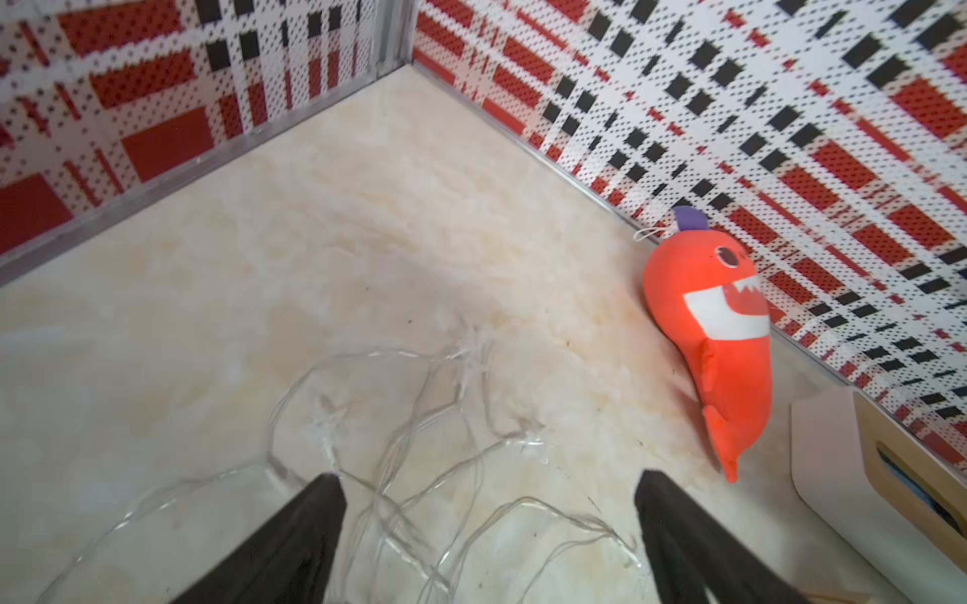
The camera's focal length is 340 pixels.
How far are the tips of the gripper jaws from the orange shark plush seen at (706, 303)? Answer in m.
0.293 m

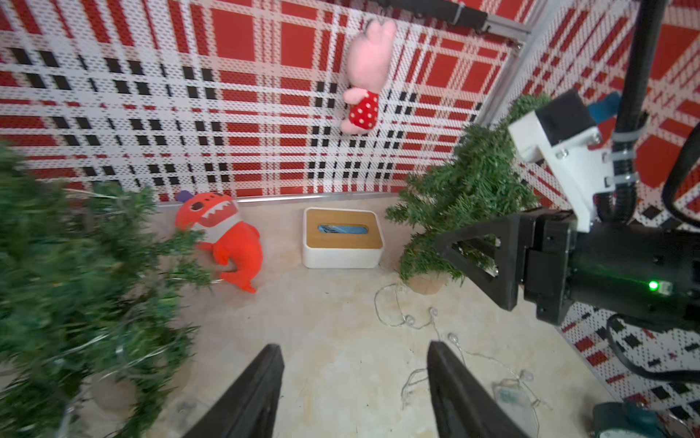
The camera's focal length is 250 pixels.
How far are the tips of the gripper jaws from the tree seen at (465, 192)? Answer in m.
0.363 m

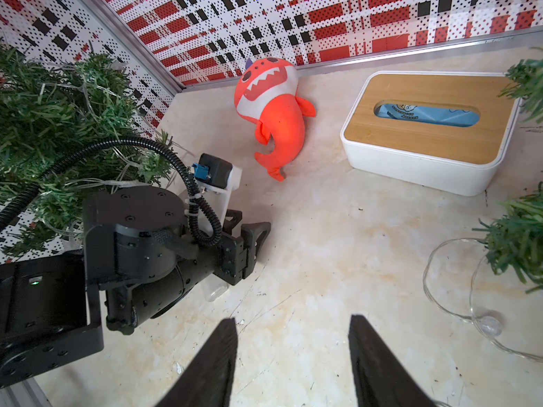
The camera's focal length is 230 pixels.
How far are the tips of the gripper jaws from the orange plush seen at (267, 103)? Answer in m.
0.368 m

